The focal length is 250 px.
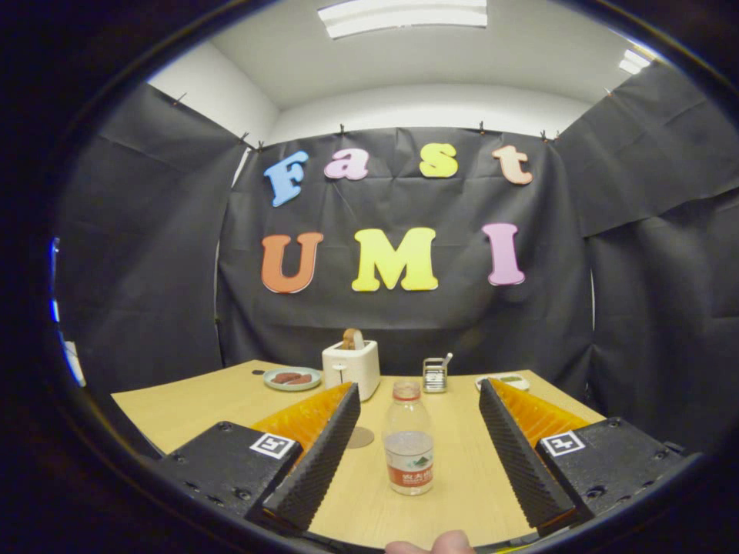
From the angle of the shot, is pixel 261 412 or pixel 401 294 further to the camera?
pixel 401 294

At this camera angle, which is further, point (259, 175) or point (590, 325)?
point (259, 175)

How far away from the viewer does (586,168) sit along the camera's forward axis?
0.75 meters

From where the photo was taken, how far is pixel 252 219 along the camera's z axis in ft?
4.12

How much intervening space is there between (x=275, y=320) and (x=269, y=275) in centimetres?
24.0

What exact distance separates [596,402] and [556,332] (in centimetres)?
44.7

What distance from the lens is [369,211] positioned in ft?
3.67

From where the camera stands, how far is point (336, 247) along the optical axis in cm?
110.2

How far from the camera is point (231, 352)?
1.12 meters

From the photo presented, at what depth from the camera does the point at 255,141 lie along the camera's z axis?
1494mm

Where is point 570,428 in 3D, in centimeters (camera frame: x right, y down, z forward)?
(8.1, 7.6, 6.2)

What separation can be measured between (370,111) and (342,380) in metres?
1.82

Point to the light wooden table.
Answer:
(188,408)

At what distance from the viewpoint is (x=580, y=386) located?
716 millimetres

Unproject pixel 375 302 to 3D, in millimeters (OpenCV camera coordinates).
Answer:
(21, 113, 999)

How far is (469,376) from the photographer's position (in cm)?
71.9

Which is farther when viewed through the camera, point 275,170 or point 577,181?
point 275,170

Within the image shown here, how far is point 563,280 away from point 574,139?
897mm
